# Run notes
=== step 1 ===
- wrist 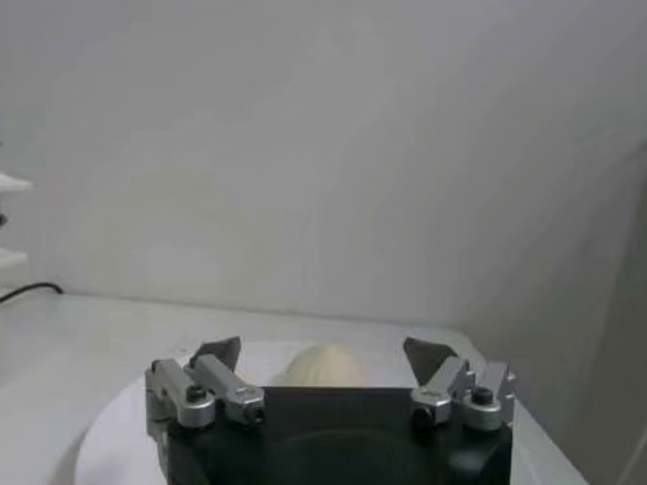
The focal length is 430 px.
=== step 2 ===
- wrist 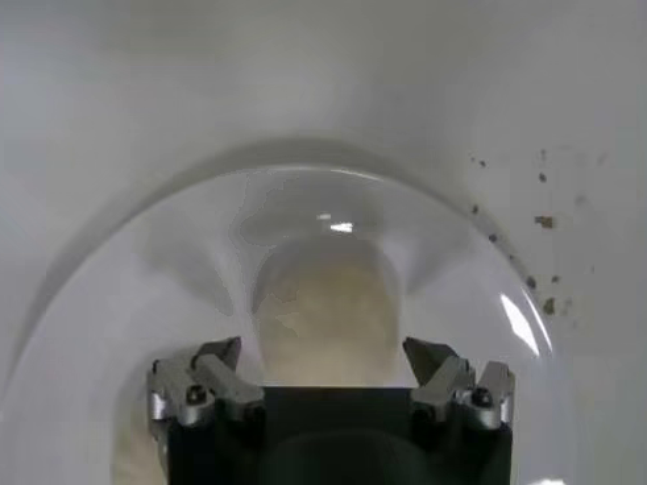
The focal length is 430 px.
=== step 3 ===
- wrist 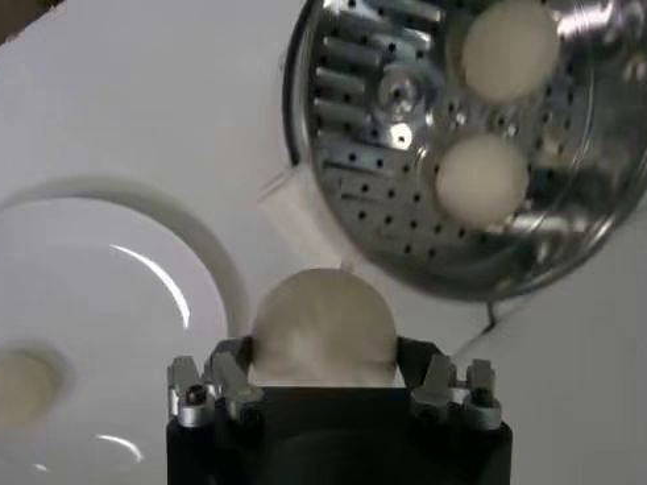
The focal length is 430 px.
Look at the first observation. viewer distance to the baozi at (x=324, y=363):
14.5 inches
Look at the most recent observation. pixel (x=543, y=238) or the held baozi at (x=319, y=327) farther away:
pixel (x=543, y=238)
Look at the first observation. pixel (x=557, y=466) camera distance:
13.9 inches
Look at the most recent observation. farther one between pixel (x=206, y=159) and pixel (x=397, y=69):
pixel (x=206, y=159)
